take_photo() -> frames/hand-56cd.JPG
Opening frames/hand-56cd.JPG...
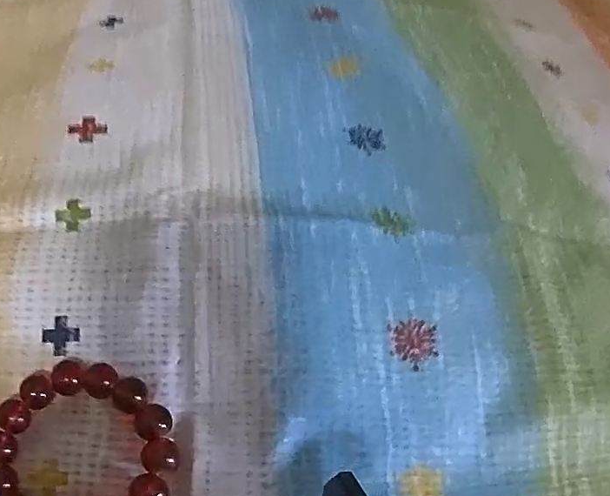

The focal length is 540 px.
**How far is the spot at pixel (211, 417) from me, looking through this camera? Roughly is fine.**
About 18 cm

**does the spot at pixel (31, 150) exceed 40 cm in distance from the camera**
No

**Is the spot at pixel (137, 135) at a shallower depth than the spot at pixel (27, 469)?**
No

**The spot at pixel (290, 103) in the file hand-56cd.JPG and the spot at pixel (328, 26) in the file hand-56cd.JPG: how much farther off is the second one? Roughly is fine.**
About 6 cm

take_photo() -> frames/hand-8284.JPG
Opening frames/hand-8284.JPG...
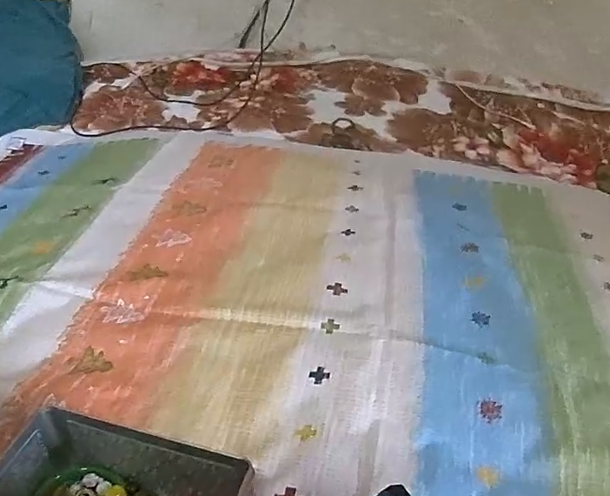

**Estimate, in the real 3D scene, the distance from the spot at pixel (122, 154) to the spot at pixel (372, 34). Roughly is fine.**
About 58 cm

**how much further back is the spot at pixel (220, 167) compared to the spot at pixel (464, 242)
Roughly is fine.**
About 14 cm

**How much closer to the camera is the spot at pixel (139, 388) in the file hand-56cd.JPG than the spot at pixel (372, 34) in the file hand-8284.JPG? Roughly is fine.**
86 cm

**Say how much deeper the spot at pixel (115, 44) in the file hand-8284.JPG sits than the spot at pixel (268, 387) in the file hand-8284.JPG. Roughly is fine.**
About 75 cm

